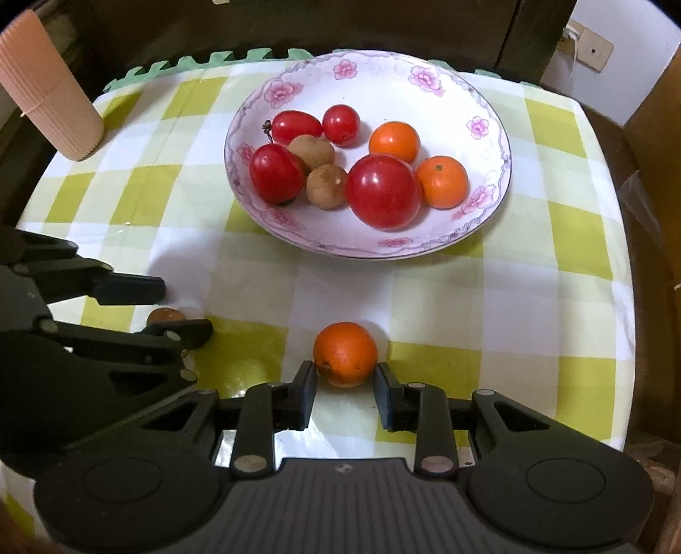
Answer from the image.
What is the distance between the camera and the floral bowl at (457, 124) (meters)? 0.198 meters
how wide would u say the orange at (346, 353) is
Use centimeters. 2.8 centimeters
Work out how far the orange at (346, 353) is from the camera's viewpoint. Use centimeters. 13.7 centimeters
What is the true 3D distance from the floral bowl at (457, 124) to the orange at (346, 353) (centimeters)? 18.3 centimeters
